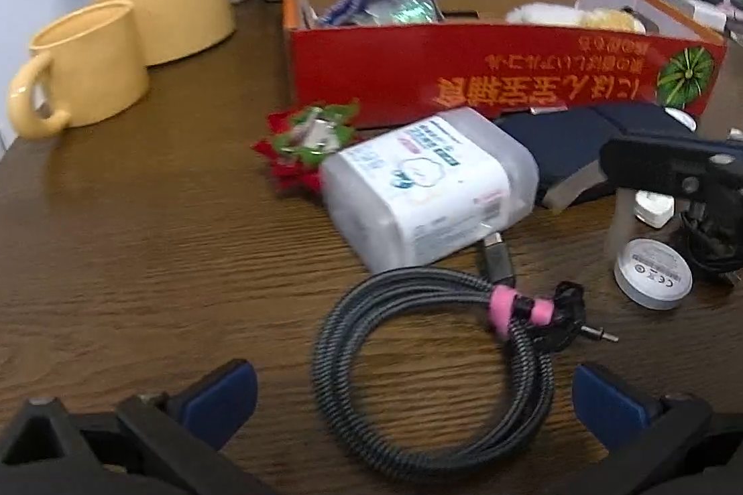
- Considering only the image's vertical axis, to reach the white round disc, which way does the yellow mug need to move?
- down
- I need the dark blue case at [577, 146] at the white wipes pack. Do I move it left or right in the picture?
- left
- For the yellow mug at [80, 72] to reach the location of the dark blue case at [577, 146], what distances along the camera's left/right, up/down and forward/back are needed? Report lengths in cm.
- right: 34.3 centimeters, then down: 7.6 centimeters, then back: 3.3 centimeters
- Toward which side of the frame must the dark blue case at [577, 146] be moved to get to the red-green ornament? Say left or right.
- left
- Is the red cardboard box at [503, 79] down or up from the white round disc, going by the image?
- up
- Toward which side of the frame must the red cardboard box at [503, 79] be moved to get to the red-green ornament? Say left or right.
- left
